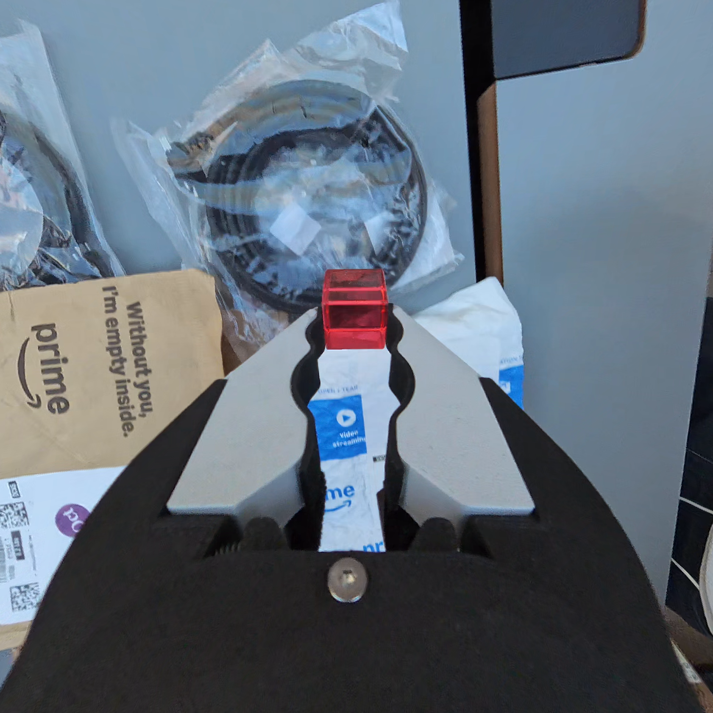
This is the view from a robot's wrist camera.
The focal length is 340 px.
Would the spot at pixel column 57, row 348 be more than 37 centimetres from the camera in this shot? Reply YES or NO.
NO.
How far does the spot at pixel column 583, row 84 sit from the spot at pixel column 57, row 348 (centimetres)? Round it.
I'd say 38 centimetres.
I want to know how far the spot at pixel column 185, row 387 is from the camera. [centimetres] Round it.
It's roughly 23 centimetres from the lens.
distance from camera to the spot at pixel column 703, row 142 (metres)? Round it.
About 0.23 metres.
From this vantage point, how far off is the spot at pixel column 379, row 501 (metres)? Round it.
About 0.28 metres from the camera.
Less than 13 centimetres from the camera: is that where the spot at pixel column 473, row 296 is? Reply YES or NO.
NO.
